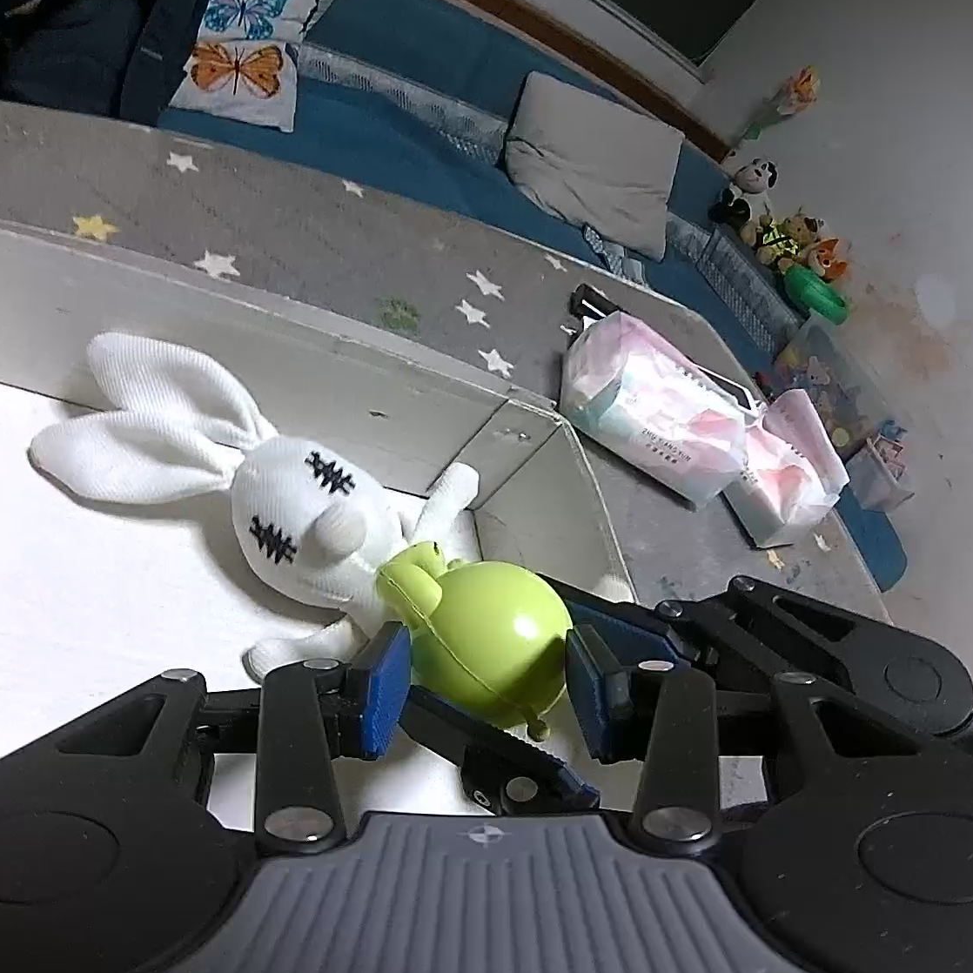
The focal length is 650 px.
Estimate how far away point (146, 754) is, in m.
0.067
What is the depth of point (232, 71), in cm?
106.4
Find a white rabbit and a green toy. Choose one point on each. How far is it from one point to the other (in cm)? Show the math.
White rabbit: pixel (317, 524), depth ≈ 19.2 cm
Green toy: pixel (486, 626), depth ≈ 16.0 cm
Difference in the image plane ≈ 5.7 cm
Depth difference = 19.2 - 16.0 = 3.2 cm
Straight-line distance = √(difference in the image plane² + depth difference²) = √(5.7² + 3.2²) = 6.5 cm
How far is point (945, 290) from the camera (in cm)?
167.9
